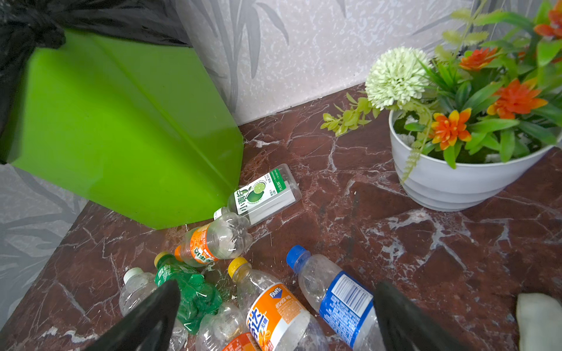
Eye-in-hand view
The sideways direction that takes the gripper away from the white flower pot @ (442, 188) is left.
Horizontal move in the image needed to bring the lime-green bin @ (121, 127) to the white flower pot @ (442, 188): right.
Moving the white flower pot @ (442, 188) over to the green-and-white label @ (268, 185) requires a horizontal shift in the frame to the left.
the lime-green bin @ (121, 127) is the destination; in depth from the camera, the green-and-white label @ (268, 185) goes closer
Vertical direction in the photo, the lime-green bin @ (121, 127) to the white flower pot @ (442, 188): down.
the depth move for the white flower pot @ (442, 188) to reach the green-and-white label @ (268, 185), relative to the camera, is farther
